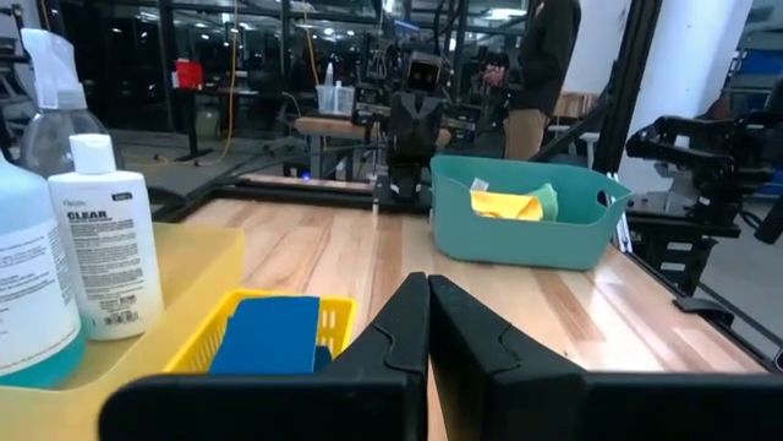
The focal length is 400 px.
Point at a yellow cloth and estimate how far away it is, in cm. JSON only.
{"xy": [504, 206], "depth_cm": 59.8}
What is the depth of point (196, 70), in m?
3.998
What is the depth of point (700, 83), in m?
3.392
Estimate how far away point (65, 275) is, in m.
0.303
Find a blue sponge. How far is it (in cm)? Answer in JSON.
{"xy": [267, 348], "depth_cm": 26.6}
